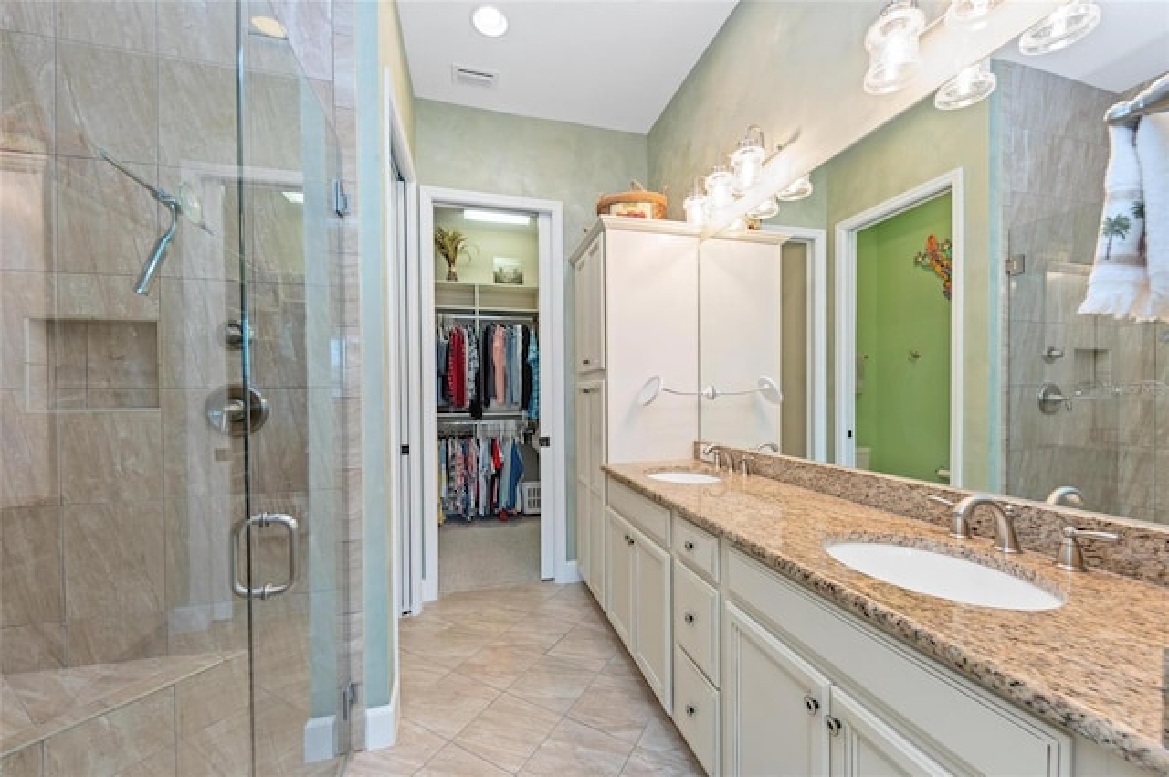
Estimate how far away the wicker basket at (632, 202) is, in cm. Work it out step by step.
Endpoints: (597, 201), (667, 206)
Actual span: about 38.6 cm
Apparent span = sqrt((667 - 597)^2 + (206 - 201)^2) = 70 px
Focal length: about 450 px
Distance = focal length * actual span / apparent span = 450 * 38.6 / 70 = 248.1 cm
